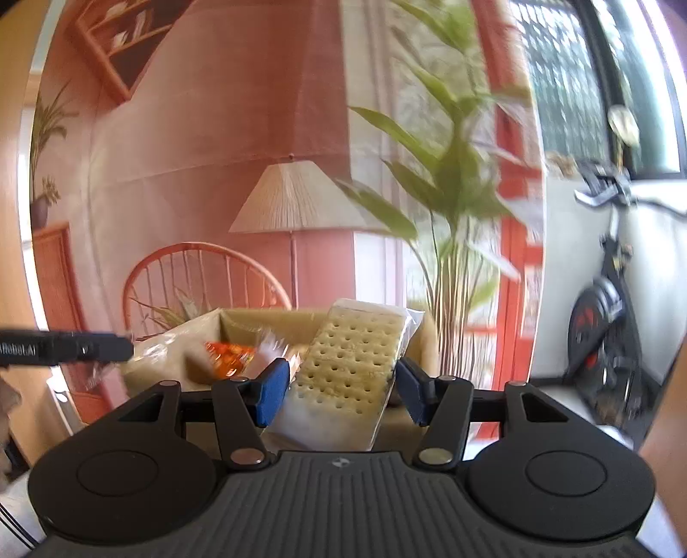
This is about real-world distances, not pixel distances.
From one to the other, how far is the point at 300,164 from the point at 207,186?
0.173 meters

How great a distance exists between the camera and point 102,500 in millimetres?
35

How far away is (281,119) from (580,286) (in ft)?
4.919

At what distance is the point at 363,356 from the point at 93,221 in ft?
2.276

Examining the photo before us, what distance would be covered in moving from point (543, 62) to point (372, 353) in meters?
2.006

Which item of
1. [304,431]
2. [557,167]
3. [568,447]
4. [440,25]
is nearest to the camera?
[568,447]

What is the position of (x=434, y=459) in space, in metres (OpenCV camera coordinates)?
(0.019, 0.034, 0.055)

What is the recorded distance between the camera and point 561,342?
1.298m

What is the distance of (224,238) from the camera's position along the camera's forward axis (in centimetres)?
54.6

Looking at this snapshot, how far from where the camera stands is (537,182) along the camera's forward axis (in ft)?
1.662

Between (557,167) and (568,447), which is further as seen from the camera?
(557,167)

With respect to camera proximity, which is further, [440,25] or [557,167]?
[557,167]

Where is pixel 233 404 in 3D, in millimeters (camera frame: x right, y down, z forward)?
(-27, 31, 77)

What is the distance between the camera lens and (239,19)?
443 mm

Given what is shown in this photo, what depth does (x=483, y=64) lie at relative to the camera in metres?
0.459

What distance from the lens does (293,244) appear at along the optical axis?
0.548 m

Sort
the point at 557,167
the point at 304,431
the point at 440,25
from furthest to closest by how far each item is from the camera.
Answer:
the point at 557,167, the point at 440,25, the point at 304,431

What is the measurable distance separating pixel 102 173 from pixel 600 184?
4.878 feet

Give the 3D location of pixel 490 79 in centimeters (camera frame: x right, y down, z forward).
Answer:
(28.8, -38.6, 46.6)

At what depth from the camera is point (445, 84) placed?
0.474 metres

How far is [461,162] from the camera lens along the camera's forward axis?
506mm

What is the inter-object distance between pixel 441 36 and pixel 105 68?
721 mm

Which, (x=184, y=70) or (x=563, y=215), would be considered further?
(x=563, y=215)
